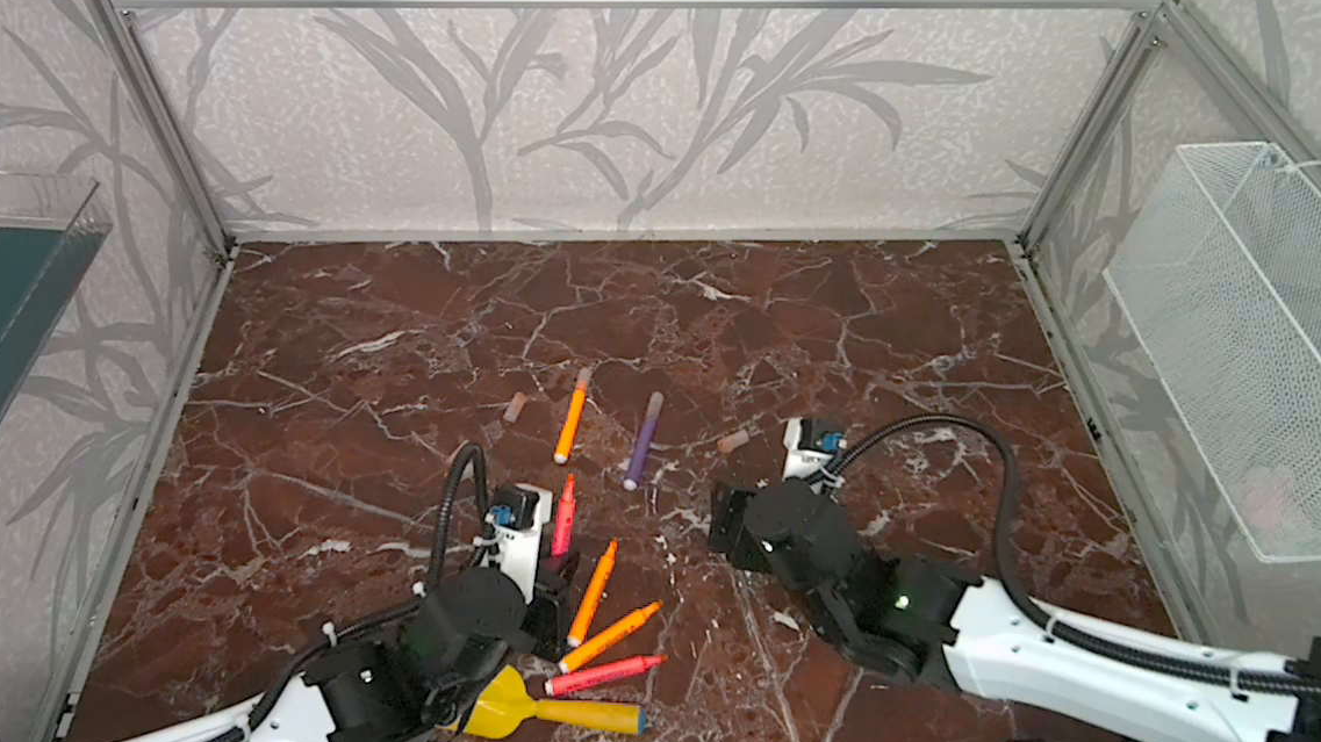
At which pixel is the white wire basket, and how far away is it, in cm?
(1304, 439), 78.5 cm
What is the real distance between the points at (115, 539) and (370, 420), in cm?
31.6
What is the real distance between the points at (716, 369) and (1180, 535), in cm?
56.2
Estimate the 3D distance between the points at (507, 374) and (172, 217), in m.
0.511
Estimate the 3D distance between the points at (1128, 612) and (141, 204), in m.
1.237
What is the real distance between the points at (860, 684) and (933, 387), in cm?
39.3
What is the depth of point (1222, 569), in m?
0.925
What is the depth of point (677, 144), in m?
1.164
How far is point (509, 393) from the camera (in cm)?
106.1
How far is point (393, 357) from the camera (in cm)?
110.7
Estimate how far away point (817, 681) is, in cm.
85.2
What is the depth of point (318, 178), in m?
1.200
